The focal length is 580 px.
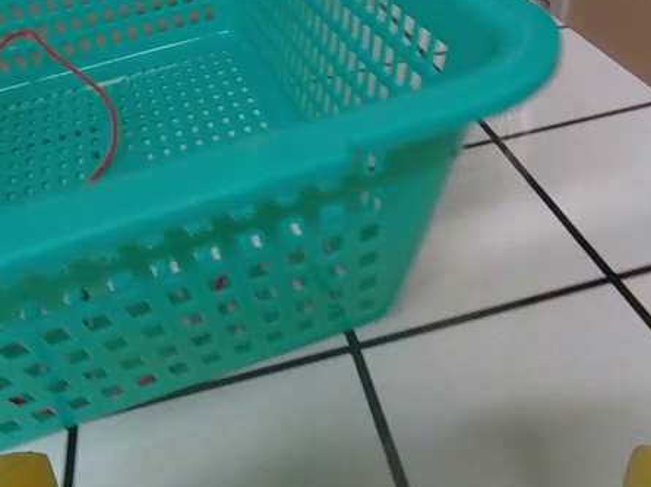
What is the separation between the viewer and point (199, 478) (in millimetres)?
174

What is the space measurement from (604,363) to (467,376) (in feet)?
0.149

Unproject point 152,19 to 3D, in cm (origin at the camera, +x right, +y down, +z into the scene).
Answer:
(-11.6, -15.0, 39.3)

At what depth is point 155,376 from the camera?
18.0 cm

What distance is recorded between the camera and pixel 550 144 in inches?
11.08

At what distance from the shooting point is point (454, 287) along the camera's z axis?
22.0cm

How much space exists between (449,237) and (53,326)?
0.512 ft

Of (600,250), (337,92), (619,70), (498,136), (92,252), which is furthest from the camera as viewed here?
(619,70)

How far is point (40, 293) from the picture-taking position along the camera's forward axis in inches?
5.05

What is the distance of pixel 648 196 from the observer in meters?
0.245

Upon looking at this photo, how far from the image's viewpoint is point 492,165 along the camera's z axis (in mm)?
273

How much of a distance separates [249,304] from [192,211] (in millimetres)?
63

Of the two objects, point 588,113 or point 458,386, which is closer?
point 458,386

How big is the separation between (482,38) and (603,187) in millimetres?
138

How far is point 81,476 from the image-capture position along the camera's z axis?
0.588 feet

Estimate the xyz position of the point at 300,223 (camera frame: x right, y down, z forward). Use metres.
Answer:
(-0.006, -0.005, 0.144)

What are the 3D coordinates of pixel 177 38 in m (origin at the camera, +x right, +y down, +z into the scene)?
(-0.101, -0.140, 0.400)

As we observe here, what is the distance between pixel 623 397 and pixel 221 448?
0.128 metres

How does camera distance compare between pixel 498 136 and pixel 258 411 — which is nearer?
pixel 258 411

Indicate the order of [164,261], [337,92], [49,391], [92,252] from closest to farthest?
1. [92,252]
2. [164,261]
3. [49,391]
4. [337,92]

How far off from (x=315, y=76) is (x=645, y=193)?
157mm

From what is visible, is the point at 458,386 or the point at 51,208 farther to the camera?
the point at 458,386

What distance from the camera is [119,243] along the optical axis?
0.345 feet
